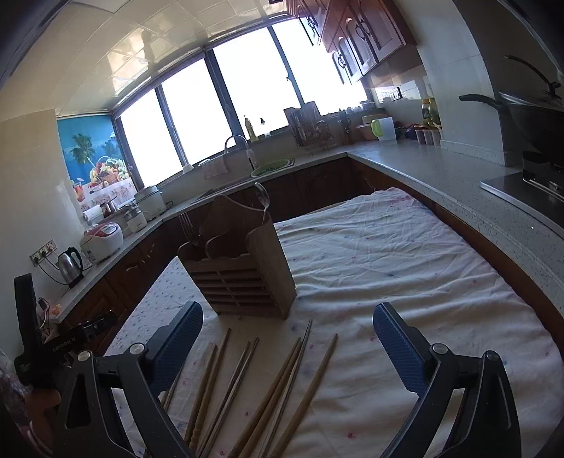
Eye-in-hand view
Quick one: depth of the wooden utensil holder @ (x=243, y=275)? Round it. Tell me briefly. Answer: Its depth is about 28 centimetres.
So how far is the wooden utensil holder @ (x=243, y=275) from the point at (x=392, y=218)? Round it. Tell me briefly. Answer: Close to 35 centimetres.
The point at (x=129, y=181) and the point at (x=392, y=218): which one is nearer to the camera? Tell me briefly. Answer: That would be the point at (x=392, y=218).
How far from the point at (x=129, y=181) is the point at (x=351, y=211)? Round it. Tell me briefly. Answer: Around 249 centimetres.
Calculate the distance from the point at (x=354, y=345) to the point at (x=218, y=146). Round it. Tell me briefly. Answer: Roughly 216 centimetres.
Could you estimate how far the point at (x=296, y=315) is from the camera? Round it. Tell me briefly. Answer: Around 30 centimetres.
depth from camera for the point at (x=218, y=146)
Round it. Tell me briefly. Answer: Depth: 201 centimetres.
Camera-to-point at (x=354, y=345) range? Round it. Tell me briefly. Answer: 22 centimetres or so.
